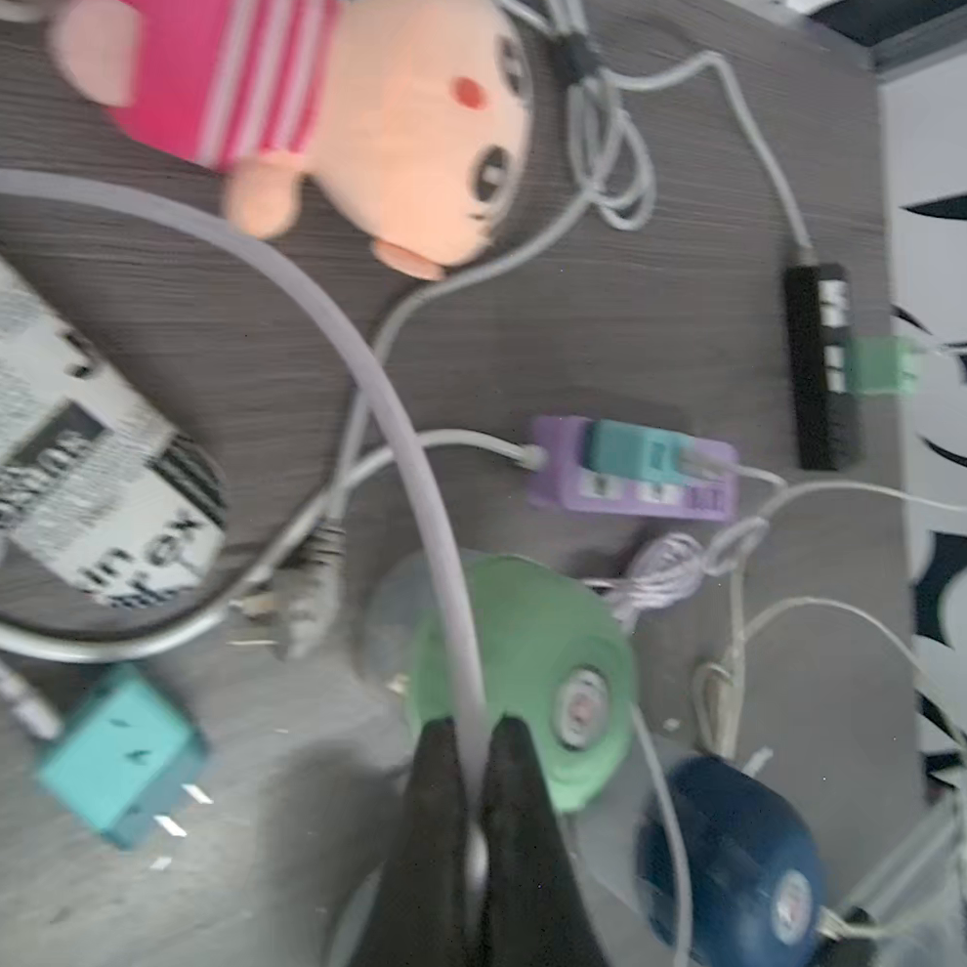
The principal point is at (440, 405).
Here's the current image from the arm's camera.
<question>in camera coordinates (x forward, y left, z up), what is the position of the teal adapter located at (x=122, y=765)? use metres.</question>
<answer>0.231, 0.120, -0.124</answer>
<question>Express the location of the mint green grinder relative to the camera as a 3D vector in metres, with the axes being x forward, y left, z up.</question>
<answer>0.241, -0.033, -0.087</answer>
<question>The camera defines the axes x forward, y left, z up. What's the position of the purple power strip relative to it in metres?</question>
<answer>0.351, -0.055, -0.046</answer>
